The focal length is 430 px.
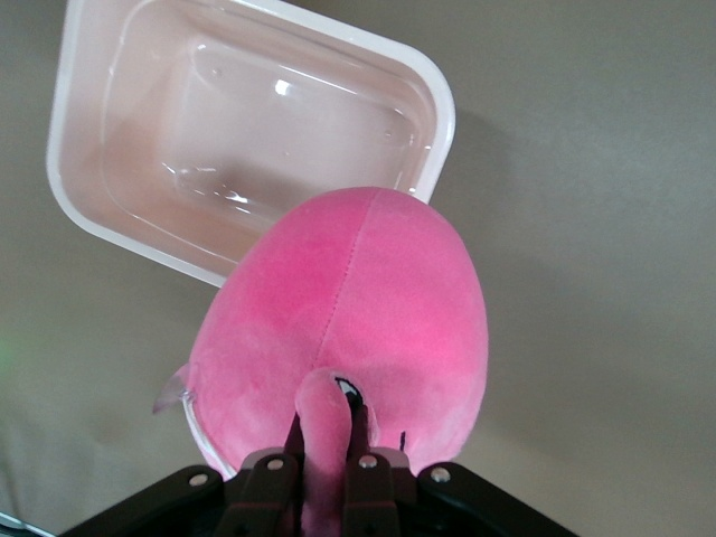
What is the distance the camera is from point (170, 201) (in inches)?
19.79

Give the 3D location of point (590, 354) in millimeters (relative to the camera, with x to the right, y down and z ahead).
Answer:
(264, 96, 494)

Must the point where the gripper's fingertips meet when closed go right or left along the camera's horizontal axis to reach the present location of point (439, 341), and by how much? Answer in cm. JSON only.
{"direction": "right", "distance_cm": 4.5}

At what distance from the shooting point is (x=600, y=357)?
1.619 feet

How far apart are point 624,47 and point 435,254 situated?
0.371 metres

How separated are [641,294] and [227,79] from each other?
0.514m

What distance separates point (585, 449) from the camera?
0.523 metres

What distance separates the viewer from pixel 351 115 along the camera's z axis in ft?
1.533

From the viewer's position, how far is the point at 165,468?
63.4 cm

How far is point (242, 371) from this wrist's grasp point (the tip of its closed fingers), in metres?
0.043

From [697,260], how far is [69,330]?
0.784m

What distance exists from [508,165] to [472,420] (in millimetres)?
325

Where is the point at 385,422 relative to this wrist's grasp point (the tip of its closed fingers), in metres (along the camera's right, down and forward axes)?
(0.021, 0.001, 0.009)

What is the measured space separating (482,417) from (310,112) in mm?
416

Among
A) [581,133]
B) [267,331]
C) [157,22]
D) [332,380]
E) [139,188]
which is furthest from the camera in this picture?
[139,188]

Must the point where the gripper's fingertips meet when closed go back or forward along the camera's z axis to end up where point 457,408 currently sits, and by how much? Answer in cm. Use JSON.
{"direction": "forward", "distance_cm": 3.3}

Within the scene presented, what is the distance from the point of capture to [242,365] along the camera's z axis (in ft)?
0.581

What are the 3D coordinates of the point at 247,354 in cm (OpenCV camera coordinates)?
(-4.7, 3.5, 17.9)

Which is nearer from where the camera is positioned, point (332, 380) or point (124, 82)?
point (332, 380)

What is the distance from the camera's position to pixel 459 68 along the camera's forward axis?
0.444 m

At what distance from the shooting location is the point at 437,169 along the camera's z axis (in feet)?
1.096

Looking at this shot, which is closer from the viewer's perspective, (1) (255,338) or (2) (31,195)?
(1) (255,338)

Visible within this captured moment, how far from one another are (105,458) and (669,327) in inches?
30.70

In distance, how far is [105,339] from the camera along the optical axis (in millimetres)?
596

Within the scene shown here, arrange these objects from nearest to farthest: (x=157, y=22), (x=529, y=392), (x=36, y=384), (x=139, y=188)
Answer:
1. (x=157, y=22)
2. (x=139, y=188)
3. (x=529, y=392)
4. (x=36, y=384)

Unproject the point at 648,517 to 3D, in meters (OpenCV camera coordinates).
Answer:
(0.356, 0.306, 0.531)

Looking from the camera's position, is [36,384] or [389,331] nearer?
[389,331]
